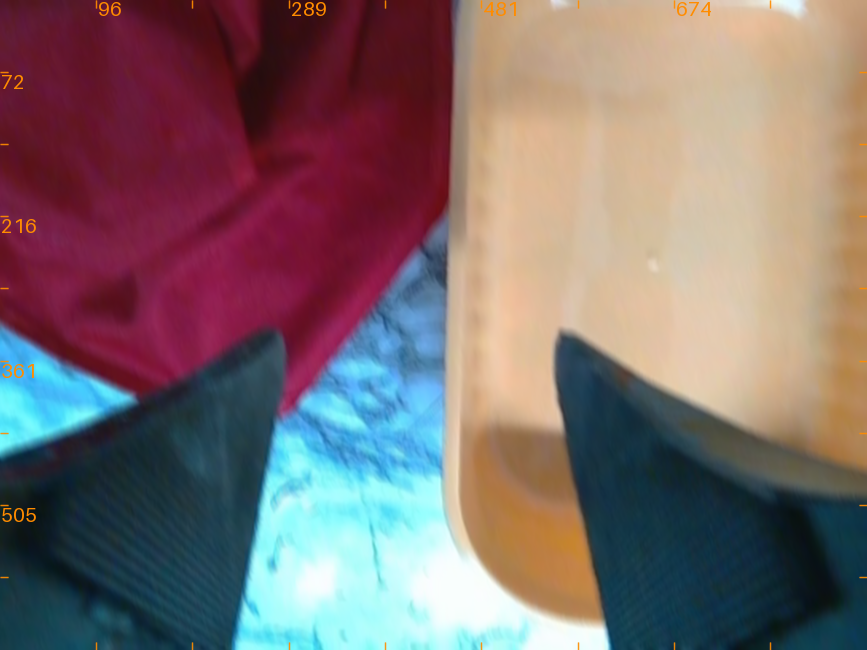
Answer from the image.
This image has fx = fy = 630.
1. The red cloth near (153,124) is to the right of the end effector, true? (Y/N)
N
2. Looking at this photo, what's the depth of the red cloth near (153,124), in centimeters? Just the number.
21.6
